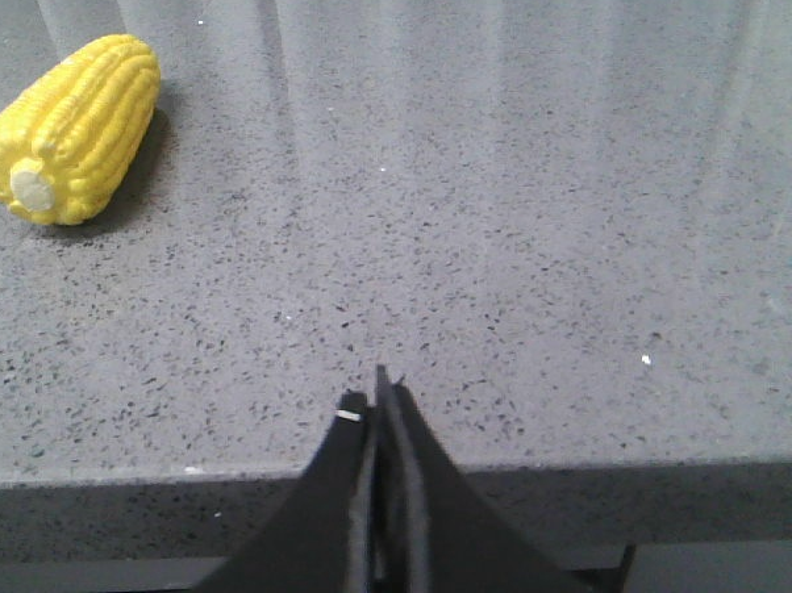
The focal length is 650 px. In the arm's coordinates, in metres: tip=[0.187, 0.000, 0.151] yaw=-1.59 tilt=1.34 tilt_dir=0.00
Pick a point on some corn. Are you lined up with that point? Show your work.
Corn: at (59, 149)
Spot straight below the gripper: (404, 586)
Offset right in the picture ≈ -0.120 m
Offset up in the picture ≈ 0.148 m
Picture right, in the arm's axes = (cos(yaw), sin(yaw)) = (cos(-1.59), sin(-1.59)) = (-0.019, -1.000)
Picture up, in the arm's axes = (-sin(yaw), cos(yaw)) = (1.000, -0.019)
Move = offset right * picture right + offset up * picture up = -0.120 * (-0.019, -1.000) + 0.148 * (1.000, -0.019) = (0.150, 0.117) m
Target = tip + move = (0.187, 0.000) + (0.150, 0.117) = (0.337, 0.117) m
Distance to move = sqrt(0.150^2 + 0.117^2) = 0.190 m
Lined up (within 0.02 m)? 0.190 >= 0.02, so no
